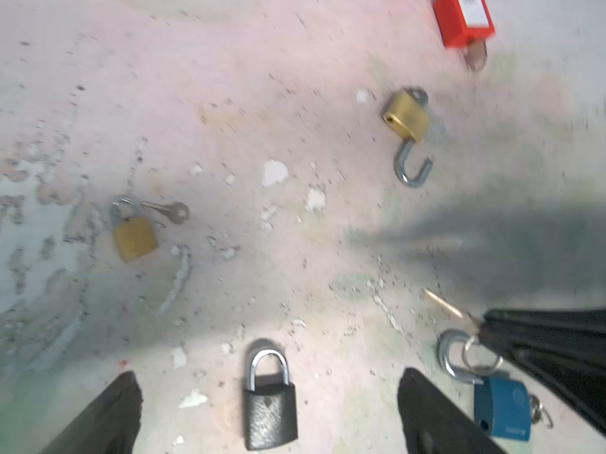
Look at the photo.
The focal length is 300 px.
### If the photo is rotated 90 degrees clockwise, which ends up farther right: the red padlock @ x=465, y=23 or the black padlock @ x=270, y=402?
the red padlock

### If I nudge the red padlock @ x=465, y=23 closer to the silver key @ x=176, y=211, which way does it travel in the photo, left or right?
left

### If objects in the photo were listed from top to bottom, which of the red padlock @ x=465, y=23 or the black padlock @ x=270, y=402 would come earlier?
the red padlock

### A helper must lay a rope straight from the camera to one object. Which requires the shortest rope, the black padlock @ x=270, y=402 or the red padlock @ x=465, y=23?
the black padlock

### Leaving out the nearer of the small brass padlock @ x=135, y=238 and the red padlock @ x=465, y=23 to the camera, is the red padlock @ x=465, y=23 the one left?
yes

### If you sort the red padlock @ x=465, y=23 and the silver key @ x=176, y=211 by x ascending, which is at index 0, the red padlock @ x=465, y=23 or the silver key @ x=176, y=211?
the silver key

